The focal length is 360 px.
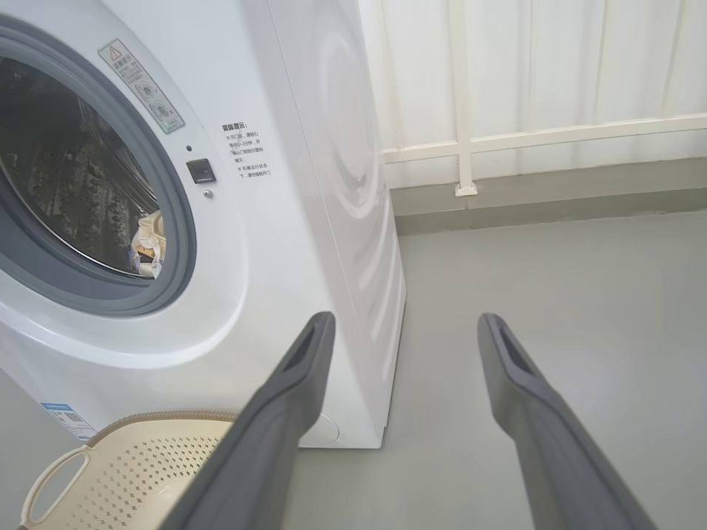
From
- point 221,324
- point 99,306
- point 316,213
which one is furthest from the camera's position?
point 99,306

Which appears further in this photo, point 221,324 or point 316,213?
point 221,324

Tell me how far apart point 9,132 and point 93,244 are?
0.559 feet

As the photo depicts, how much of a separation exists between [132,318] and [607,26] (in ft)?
4.188

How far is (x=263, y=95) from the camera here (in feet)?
1.000

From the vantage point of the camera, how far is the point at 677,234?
0.851 meters

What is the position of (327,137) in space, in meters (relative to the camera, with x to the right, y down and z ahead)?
(-0.027, -0.140, 0.419)

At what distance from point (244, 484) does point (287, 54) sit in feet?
1.159

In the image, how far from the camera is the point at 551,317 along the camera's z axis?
0.709m

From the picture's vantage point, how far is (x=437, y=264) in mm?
1002

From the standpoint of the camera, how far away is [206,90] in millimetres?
312

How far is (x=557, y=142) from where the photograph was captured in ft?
3.566

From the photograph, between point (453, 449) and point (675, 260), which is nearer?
point (453, 449)

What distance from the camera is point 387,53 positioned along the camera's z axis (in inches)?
42.61

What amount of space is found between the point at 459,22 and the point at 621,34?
441 millimetres

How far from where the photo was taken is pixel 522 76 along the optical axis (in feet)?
3.414

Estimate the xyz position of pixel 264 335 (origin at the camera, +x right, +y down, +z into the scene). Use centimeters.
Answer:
(-10.4, 8.4, 44.1)

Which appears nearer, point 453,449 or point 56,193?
point 453,449

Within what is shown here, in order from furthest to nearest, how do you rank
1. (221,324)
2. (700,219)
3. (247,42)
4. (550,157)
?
(550,157) > (700,219) > (221,324) > (247,42)

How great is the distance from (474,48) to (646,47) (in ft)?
1.529

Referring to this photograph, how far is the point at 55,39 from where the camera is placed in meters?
0.342

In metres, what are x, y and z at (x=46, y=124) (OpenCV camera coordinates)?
(-0.431, -0.197, 0.568)

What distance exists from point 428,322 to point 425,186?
2.169 ft
